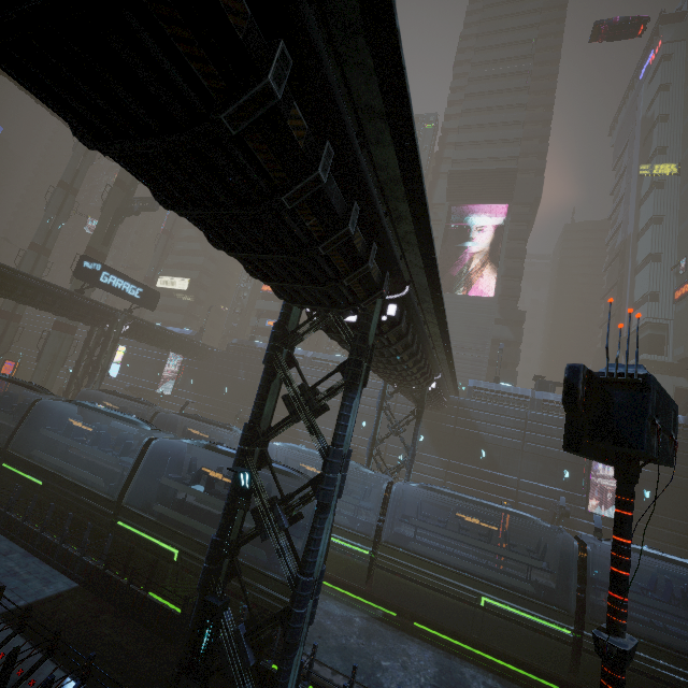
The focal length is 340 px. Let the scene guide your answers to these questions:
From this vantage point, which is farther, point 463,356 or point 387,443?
point 463,356

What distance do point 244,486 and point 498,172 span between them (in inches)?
2105

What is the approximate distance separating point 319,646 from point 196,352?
35.7 meters

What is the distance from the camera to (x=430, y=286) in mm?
10961

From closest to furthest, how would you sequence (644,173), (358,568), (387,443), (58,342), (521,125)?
(358,568) < (387,443) < (58,342) < (521,125) < (644,173)

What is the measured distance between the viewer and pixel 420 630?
15.6 meters

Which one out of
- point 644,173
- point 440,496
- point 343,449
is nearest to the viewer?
point 343,449

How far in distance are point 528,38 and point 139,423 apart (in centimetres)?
7196

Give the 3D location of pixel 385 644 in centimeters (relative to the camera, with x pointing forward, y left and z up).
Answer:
(1428, -172, -1247)

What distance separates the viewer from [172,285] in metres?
67.0

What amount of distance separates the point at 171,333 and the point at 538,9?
7192cm

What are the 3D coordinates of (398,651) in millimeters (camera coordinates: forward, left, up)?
(14000, -2209, -12534)

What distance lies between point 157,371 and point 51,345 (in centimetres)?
1264

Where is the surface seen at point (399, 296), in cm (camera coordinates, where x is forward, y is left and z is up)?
(1048, -169, 146)

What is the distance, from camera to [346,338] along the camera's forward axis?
369 inches

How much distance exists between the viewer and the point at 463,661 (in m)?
14.4

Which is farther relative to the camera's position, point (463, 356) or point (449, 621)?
point (463, 356)

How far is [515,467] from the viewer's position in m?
30.6

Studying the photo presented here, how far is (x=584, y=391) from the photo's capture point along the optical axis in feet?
19.9

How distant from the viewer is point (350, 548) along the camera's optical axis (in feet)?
55.0

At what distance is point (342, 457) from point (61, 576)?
11306 mm

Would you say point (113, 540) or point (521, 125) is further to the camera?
point (521, 125)

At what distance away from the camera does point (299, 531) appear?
12750mm
